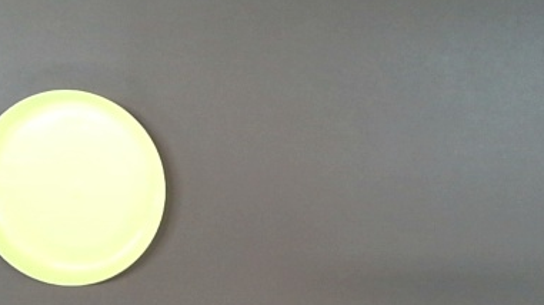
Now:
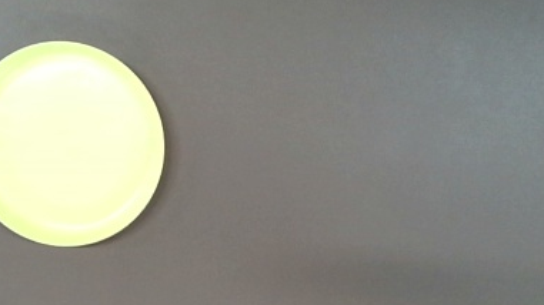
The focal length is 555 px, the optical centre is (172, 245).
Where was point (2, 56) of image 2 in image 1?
[4, 109]
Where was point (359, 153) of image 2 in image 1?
[358, 170]
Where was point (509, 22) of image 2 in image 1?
[495, 28]
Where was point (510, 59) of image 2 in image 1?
[501, 64]
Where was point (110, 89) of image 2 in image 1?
[108, 130]
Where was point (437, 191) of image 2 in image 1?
[442, 201]
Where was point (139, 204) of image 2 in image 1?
[145, 239]
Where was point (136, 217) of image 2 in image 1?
[143, 252]
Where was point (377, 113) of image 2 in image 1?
[372, 129]
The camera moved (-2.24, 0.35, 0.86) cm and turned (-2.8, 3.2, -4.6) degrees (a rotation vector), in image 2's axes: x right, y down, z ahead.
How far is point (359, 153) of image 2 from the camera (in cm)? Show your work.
Same point in image 1: (358, 170)
Lens distortion: small
Without the rotation = (358, 170) rotated by (2.8, -3.2, 4.6) degrees = (332, 158)
Disparity in x = 332 - 359 = -27 px
Pixels from centre = 332 - 172 = 160 px
Depth = (focal length * move right - pixels from centre * move ahead) / disparity = (555 * (-2.24) - 160 * 0.86) / (-27) = (-1243.2 - 137.6) / (-27) = -1380.8 / (-27) = 51.1 cm
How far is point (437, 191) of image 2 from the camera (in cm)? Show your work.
Same point in image 1: (442, 201)
Lens distortion: small
Without the rotation = (442, 201) rotated by (2.8, -3.2, 4.6) degrees = (409, 195)
Disparity in x = 409 - 437 = -28 px
Pixels from centre = 409 - 172 = 237 px
Depth = (focal length * move right - pixels from centre * move ahead) / disparity = (555 * (-2.24) - 237 * 0.86) / (-28) = (-1243.2 - 203.82) / (-28) = -1447.02 / (-28) = 51.7 cm
